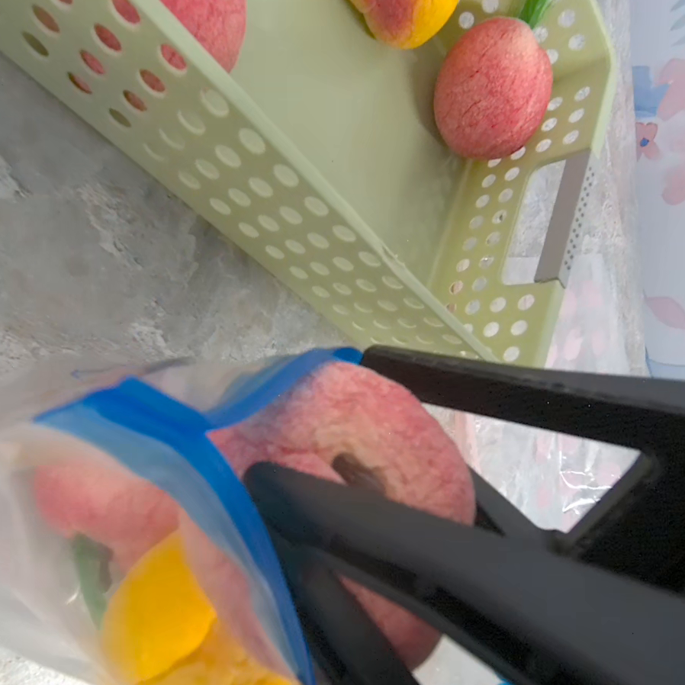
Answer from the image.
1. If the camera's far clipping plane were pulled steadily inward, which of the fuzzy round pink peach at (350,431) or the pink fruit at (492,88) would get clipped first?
The pink fruit
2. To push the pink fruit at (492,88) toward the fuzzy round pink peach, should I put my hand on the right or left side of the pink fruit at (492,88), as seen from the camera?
Right
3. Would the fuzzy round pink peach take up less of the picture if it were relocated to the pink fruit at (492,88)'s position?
Yes
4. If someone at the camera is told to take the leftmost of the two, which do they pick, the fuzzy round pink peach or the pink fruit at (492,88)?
The fuzzy round pink peach
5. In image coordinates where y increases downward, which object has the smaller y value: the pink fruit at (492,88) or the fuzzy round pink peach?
The pink fruit
